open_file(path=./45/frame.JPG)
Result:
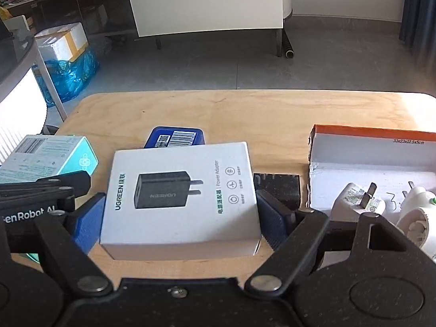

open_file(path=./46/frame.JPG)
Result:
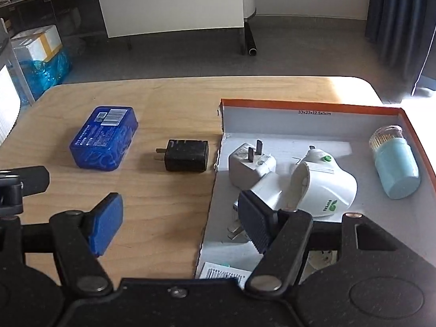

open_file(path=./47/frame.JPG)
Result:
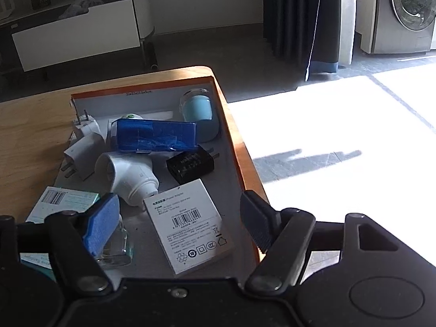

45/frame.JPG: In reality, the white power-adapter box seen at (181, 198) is 61mm wide.
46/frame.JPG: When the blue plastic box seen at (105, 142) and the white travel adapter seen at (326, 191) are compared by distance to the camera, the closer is the white travel adapter.
